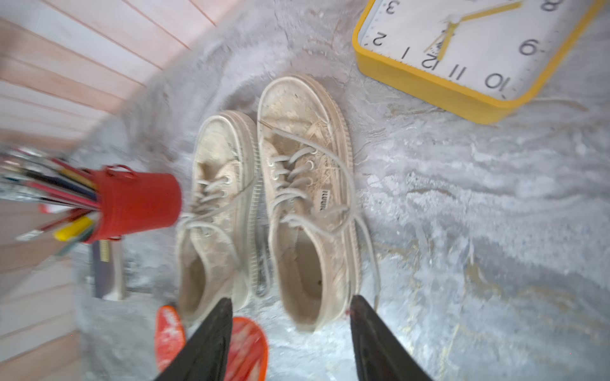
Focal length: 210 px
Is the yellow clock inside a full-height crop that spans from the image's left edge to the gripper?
no
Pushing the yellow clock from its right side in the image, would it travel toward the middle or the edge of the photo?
the middle
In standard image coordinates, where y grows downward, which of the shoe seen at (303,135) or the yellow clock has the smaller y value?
the yellow clock
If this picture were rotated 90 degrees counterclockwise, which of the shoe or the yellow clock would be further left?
the yellow clock
